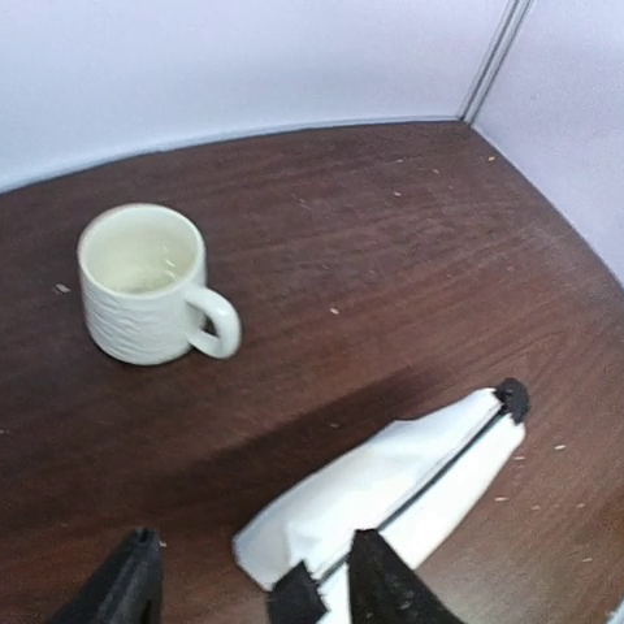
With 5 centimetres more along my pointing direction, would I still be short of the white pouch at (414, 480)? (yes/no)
yes

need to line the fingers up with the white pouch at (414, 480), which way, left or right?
right

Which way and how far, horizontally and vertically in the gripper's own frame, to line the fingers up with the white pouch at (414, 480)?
right by 9.1 centimetres and down by 8.7 centimetres

